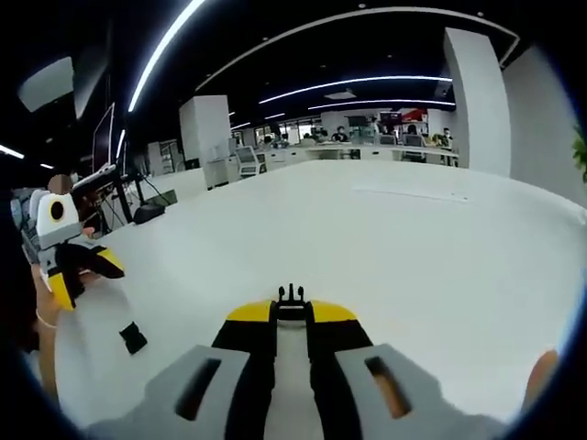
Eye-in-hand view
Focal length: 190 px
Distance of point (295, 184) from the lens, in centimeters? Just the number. 49.9
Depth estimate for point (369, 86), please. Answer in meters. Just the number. 3.876
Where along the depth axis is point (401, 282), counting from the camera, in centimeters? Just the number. 13.7
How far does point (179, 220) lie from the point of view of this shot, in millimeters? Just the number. 353
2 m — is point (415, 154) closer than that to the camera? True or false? false
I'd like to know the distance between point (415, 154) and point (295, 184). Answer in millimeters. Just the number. 3502
